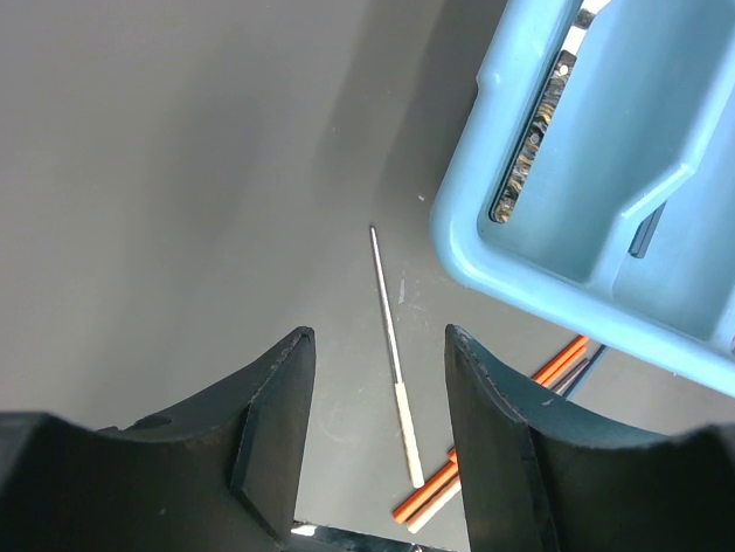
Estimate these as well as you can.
<question>Find the depth of the spot at (678,233). Tell me briefly.</question>
<answer>34.5 centimeters.</answer>
<question>Depth comparison between the spot at (508,160) and the spot at (680,468): which is farther? Tell me briefly.</question>
<answer>The spot at (508,160) is deeper.</answer>
<question>Report the depth value at the spot at (487,305). Tell me briefly.</question>
<answer>31.3 centimeters or so.</answer>
<question>Based on this photo, what's the distance between the spot at (493,200) and the spot at (515,453)? Tell me briefly.</question>
<answer>24.5 centimeters or so.</answer>
<question>So which is further, the spot at (123,259) or the spot at (493,200)? Tell me briefly.</question>
<answer>Probably the spot at (493,200).</answer>
<question>how far between the spot at (680,468) and the spot at (678,233)
Tell me briefly.</question>
<answer>Best guess: 37.9 centimeters.</answer>
<question>Tell me the distance between the camera and the spot at (515,453). Tell me briefly.</question>
<answer>Estimated at 6.9 centimeters.</answer>
<question>Not the pixel distance, the real one: how far is the spot at (487,305) from the spot at (123,259)? Tell me briefly.</question>
<answer>That's roughly 22.6 centimeters.</answer>
